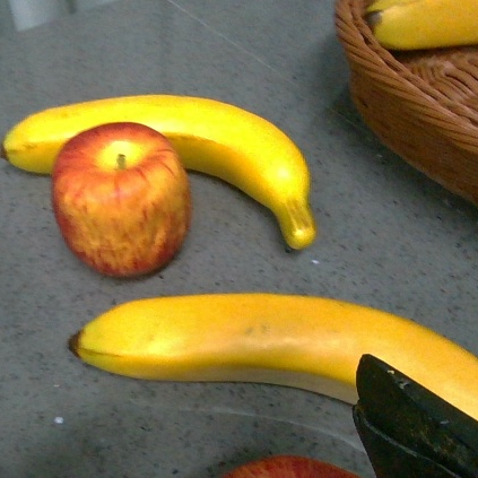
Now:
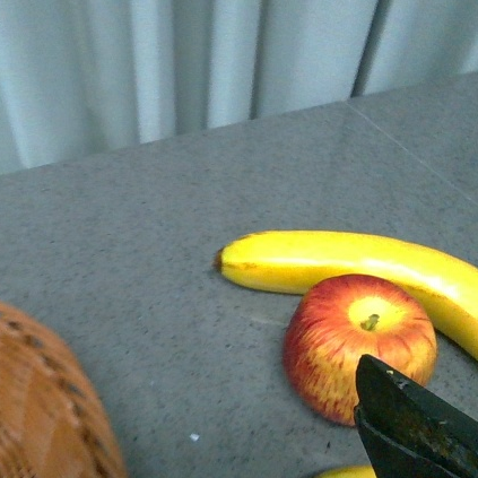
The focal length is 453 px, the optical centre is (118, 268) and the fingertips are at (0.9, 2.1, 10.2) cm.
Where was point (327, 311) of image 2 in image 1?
[72, 159]
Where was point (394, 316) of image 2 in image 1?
[139, 153]
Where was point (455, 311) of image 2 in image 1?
[222, 151]
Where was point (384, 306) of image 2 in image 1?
[131, 146]
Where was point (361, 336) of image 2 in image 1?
[102, 176]
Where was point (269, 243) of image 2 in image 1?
[46, 120]
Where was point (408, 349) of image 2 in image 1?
[145, 178]
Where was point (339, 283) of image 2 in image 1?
[89, 133]
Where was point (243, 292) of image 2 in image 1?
[38, 179]
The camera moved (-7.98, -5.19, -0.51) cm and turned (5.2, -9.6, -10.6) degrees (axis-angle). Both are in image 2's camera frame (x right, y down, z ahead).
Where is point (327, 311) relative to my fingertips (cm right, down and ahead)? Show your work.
Same point in image 1: (72, 159)
Lens distortion: small
Without the rotation = (72, 159) rotated by (-5.2, 9.6, 10.6) degrees = (165, 202)
Parallax in x = 165 - 327 = -162 px
Pixels from centre = 165 - 118 = 47 px
Depth = (focal length * move right - pixels from centre * move ahead) / parallax = (453 * (-7.98) - 47 * (-0.51)) / (-162) = (-3614.94 - (-23.97)) / (-162) = -3590.97 / (-162) = 22.2 cm
Right of the camera = (x - centre x) * depth / focal length = (327 - 118) * 22.2 / 453 = 10.2 cm
Down from the camera = (y - centre y) * depth / focal length = (311 - 268) * 22.2 / 453 = 2.1 cm
Offset = (right, down, depth) - fingertips = (10.2, 2.1, 22.2) - (0.9, 2.1, 10.2) = (9.3, 0.0, 12.0) cm
Would the fingertips close on that exact spot? no
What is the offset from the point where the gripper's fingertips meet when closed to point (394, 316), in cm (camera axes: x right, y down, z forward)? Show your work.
Same point in image 1: (139, 153)
Lens distortion: small
Without the rotation = (139, 153) rotated by (-5.2, 9.6, 10.6) degrees = (232, 206)
Parallax in x = 232 - 394 = -162 px
Pixels from centre = 232 - 118 = 114 px
Depth = (focal length * move right - pixels from centre * move ahead) / parallax = (453 * (-7.98) - 114 * (-0.51)) / (-162) = (-3614.94 - (-58.14)) / (-162) = -3556.8 / (-162) = 22.0 cm
Right of the camera: about 13.6 cm
Down from the camera: about 2.4 cm
Offset = (right, down, depth) - fingertips = (13.6, 2.4, 22.0) - (0.9, 2.1, 10.2) = (12.7, 0.3, 11.8) cm
Would the fingertips close on that exact spot? no
